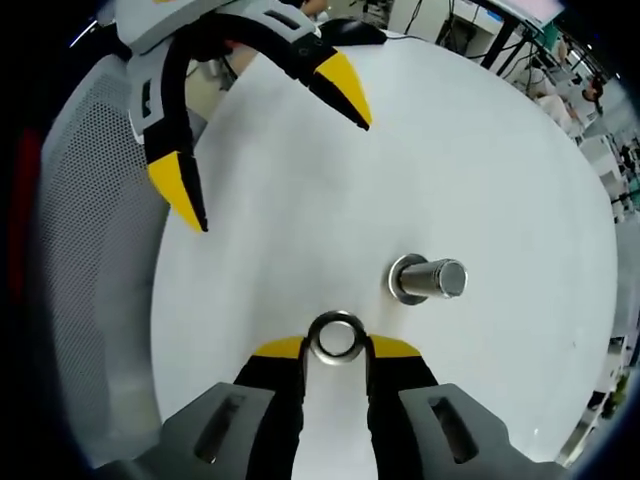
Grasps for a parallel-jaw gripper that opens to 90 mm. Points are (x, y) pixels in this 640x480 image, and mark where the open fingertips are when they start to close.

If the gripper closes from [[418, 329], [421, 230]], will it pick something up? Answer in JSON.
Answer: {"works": true}

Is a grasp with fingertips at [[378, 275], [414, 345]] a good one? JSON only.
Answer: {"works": false, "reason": "slips"}

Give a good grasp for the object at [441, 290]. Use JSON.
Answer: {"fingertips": [[424, 244], [424, 314]]}

